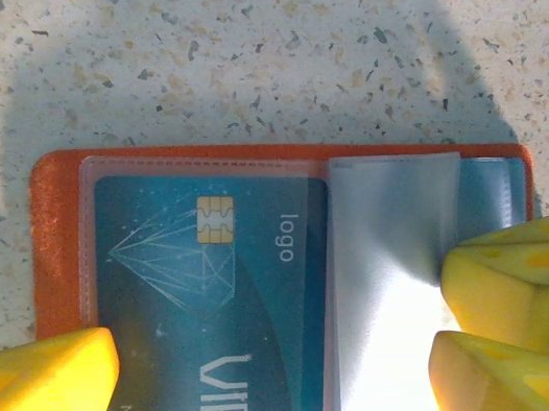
Q1. Once the image is turned upside down by a half-turn rotation, is the grey pocket leaf seen at x=391, y=266 on the left or right of the blue VIP credit card seen at x=203, y=297?
A: left
B: right
A1. A

Q2. If the image were mistakenly rotated 180 degrees, which side of centre would the red-orange card holder seen at x=56, y=244 land on, right or left?
A: right
B: left
A2. A

Q3. Would choosing the blue VIP credit card seen at x=203, y=297 be an error if the request was for whichever of the blue VIP credit card seen at x=203, y=297 and the grey pocket leaf seen at x=391, y=266 is further right in the image?
A: no
B: yes
A3. B

Q4. Right or left: which direction should I push the red-orange card holder seen at x=56, y=244 to widen its gap from the photo's centre line?
A: right
B: left
A4. B

